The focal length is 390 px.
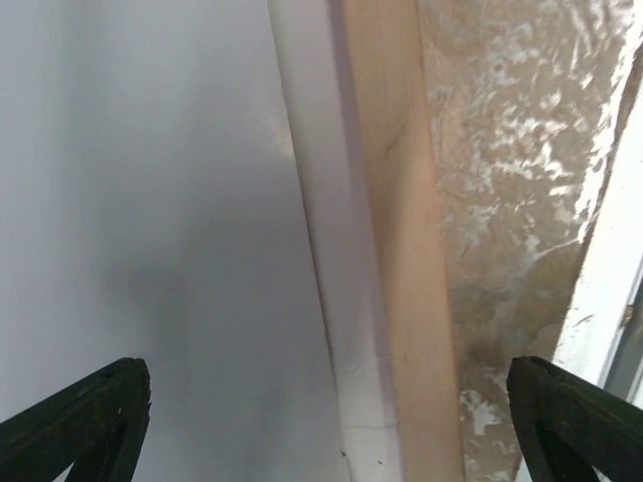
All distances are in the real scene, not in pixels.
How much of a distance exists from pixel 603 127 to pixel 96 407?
0.126 m

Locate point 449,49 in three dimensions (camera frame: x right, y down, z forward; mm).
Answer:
(31, -47, 96)

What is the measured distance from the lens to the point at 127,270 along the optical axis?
0.444ft

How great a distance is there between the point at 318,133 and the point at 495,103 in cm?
4.5

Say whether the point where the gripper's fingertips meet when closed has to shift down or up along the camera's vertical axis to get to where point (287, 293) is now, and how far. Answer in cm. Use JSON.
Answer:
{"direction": "up", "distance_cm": 1.8}

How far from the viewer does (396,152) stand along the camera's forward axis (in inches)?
3.45

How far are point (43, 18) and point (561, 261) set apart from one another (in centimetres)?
16.9

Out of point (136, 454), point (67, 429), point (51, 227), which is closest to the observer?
point (67, 429)

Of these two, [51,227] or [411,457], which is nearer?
[411,457]

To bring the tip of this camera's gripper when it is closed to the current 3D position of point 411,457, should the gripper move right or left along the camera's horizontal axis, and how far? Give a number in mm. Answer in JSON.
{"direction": "right", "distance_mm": 24}

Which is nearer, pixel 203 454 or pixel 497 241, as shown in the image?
pixel 497 241

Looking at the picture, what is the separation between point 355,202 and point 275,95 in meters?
0.037

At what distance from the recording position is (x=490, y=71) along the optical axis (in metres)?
0.094

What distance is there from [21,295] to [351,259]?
0.434 ft

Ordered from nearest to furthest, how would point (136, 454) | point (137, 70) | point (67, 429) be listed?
1. point (67, 429)
2. point (136, 454)
3. point (137, 70)

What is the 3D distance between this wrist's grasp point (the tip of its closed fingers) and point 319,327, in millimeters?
26

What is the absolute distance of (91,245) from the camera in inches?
5.39

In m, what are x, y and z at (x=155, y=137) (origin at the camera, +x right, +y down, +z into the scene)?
(-0.052, -0.033, 0.122)

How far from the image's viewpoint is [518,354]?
0.107m

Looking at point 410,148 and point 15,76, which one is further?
point 15,76

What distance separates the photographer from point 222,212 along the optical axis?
0.121 meters

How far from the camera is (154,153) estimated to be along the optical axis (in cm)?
12.3

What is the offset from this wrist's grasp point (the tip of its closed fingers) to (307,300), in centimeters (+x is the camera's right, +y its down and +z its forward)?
(-0.6, -1.6, 2.4)

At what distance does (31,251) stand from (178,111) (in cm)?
8.3

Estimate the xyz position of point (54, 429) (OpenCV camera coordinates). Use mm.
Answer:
(-45, 32, 66)

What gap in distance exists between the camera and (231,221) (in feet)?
0.396

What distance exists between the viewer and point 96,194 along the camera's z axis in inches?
5.20
